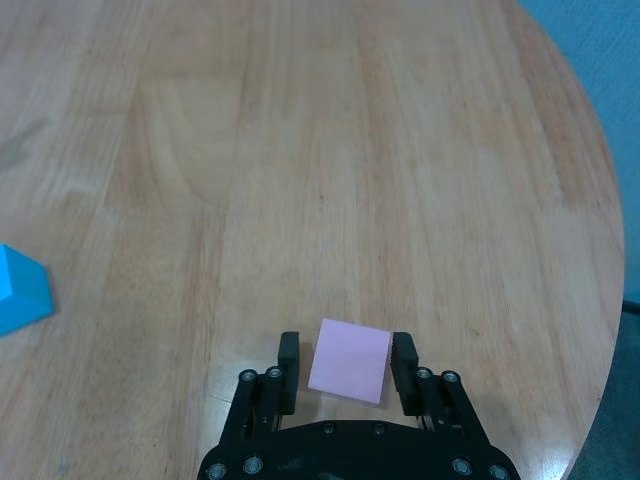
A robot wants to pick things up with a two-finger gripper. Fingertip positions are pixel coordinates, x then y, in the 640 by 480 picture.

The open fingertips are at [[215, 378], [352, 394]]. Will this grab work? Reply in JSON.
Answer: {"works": false, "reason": "finger_hits_object"}

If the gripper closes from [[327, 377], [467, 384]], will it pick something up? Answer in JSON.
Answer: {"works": false, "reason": "finger_hits_object"}

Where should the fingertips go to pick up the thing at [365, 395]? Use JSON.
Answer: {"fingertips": [[294, 355], [403, 379]]}

